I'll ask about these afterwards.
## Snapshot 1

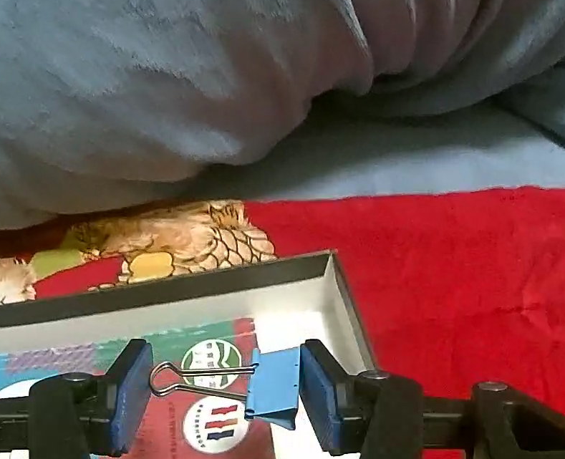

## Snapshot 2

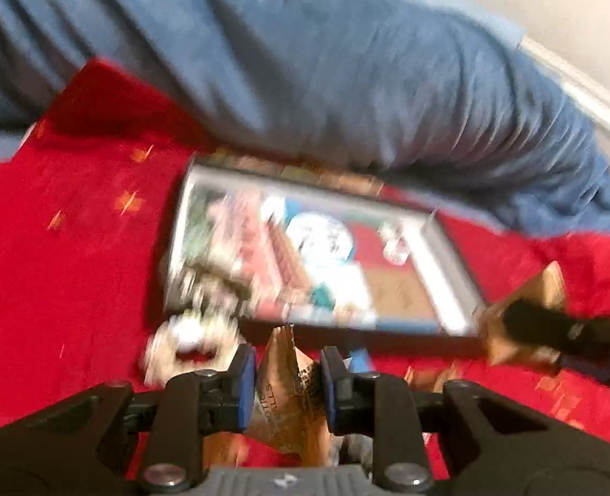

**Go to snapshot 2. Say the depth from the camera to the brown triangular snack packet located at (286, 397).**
131 mm.

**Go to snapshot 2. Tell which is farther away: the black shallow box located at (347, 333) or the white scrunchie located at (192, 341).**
The black shallow box.

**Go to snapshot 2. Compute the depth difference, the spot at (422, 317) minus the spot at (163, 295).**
124 mm.

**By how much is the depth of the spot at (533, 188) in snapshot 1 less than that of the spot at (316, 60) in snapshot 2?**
122 mm.

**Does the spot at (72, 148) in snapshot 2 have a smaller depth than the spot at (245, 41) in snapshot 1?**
No.

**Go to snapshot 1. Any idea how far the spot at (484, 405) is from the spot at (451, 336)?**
177 mm.

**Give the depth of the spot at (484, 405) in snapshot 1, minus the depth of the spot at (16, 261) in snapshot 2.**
-191 mm.

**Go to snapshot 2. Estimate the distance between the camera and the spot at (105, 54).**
379 mm.

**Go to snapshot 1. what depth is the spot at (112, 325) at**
261 mm.

